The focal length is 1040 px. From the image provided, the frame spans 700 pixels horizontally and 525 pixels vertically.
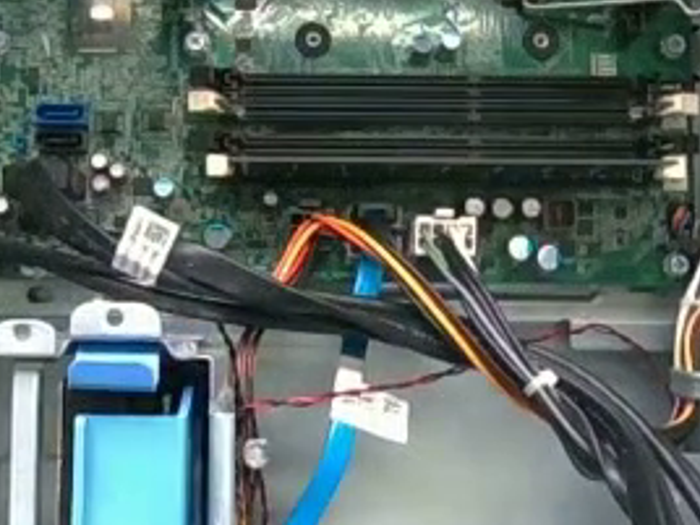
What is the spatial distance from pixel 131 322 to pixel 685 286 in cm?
21.7

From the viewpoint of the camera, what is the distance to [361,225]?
1.060ft

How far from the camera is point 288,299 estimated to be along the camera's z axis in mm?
273

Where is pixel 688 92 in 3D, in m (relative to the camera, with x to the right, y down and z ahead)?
(0.104, -0.053, 0.336)

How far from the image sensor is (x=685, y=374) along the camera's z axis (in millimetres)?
322

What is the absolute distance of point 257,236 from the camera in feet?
1.102

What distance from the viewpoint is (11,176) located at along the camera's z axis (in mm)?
299

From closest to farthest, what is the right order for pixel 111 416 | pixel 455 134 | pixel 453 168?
pixel 111 416 < pixel 453 168 < pixel 455 134

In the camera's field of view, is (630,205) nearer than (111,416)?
No

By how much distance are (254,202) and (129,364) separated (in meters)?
0.152

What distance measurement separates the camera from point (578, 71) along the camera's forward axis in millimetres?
351

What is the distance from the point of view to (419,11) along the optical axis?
1.140 ft

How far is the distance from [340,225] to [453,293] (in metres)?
0.038

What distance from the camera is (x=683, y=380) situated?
1.062 feet

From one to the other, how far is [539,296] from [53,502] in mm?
195

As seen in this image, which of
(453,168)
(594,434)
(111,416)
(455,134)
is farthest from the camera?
(455,134)

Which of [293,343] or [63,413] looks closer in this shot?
[63,413]

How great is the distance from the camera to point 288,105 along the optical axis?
1.094 feet

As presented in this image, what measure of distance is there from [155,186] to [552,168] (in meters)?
0.124

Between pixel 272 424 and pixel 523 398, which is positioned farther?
pixel 272 424

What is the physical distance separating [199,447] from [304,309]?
0.251ft

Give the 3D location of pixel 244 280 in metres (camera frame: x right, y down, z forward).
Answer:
(-0.028, 0.005, 0.270)

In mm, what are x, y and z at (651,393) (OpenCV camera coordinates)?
(98, 43, 352)
